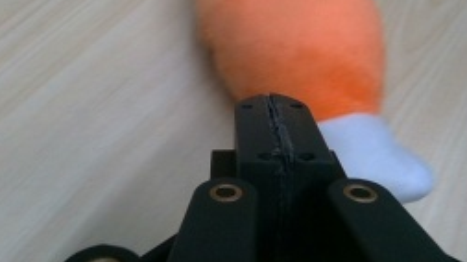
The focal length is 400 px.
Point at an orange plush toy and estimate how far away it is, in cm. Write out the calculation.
Location: (288, 15)
Edge pixels: (217, 67), (379, 15)
Size in the image = √((379 − 217)² + (67 − 15)²) = 170 px
Real size ≈ 6.9 cm
Distance from the camera = focal length × real size / size in the image = 400 × 6.9 / 170 = 16.2 cm
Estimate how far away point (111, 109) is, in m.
0.17
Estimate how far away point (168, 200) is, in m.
0.16
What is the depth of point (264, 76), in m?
0.15
